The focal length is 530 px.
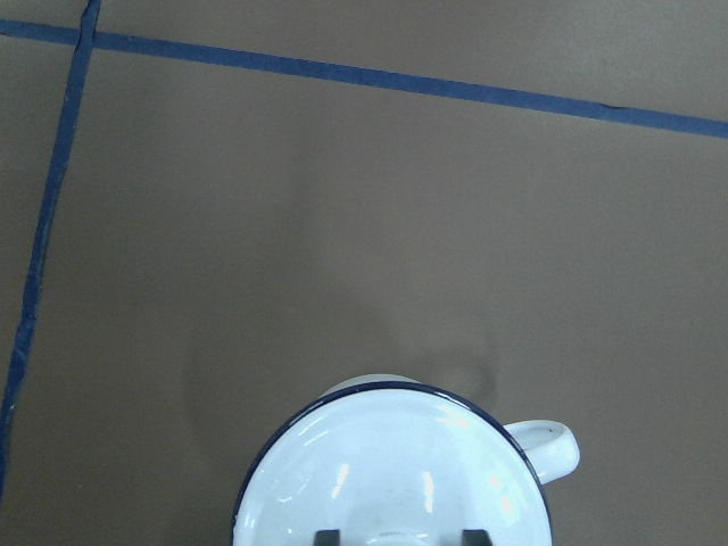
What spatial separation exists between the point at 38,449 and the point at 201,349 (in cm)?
10.1

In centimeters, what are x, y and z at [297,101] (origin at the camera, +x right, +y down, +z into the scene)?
(-3.8, -9.8, 29.8)

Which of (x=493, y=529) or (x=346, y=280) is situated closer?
(x=493, y=529)

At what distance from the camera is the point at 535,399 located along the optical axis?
0.936 ft

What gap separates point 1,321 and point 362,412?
0.738ft

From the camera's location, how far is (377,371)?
0.940 ft

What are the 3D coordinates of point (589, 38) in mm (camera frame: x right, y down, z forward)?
(129, -136, 301)

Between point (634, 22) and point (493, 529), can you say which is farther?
point (634, 22)

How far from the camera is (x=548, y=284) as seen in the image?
0.290m

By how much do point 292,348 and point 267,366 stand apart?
1.7cm

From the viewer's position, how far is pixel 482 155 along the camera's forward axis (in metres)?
0.296

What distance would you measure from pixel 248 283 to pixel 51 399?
0.401ft

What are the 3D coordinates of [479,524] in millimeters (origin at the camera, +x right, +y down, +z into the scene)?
(39, 84, 177)

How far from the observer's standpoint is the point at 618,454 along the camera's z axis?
283 mm

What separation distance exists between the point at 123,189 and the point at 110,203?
10mm

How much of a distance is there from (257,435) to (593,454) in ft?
0.592

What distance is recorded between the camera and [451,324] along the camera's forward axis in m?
0.288

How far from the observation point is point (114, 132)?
296mm

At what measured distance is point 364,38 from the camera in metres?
0.301

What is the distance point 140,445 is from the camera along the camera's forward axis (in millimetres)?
282
